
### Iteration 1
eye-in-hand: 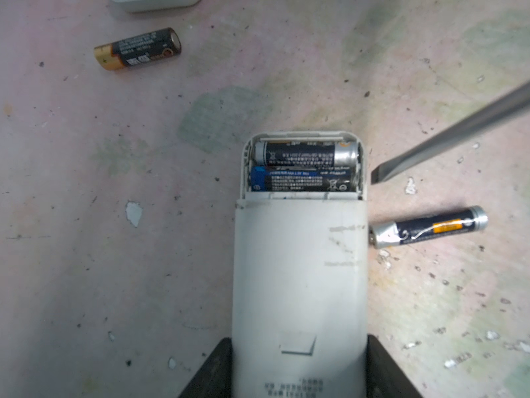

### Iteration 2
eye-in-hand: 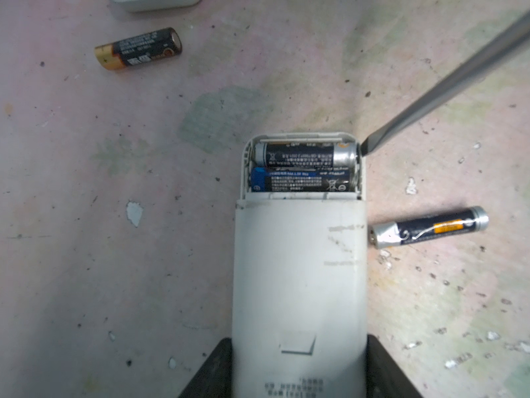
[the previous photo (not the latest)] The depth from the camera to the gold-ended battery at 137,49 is 114 millimetres.

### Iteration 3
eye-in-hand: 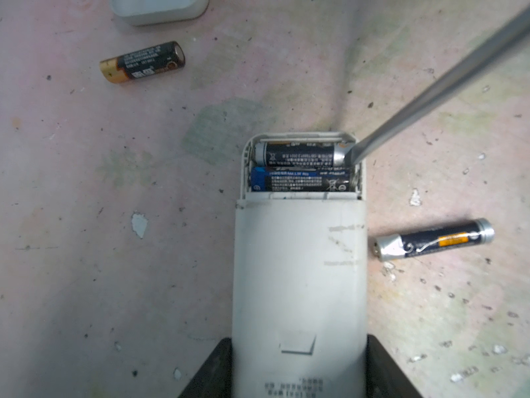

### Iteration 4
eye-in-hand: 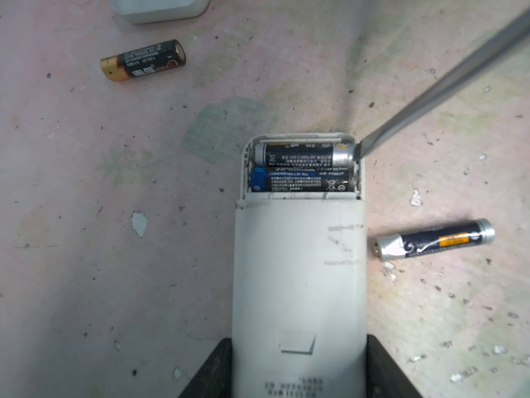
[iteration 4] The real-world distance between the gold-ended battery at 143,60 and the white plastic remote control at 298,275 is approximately 128 millimetres.
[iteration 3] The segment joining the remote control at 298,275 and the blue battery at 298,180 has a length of 36 millimetres.
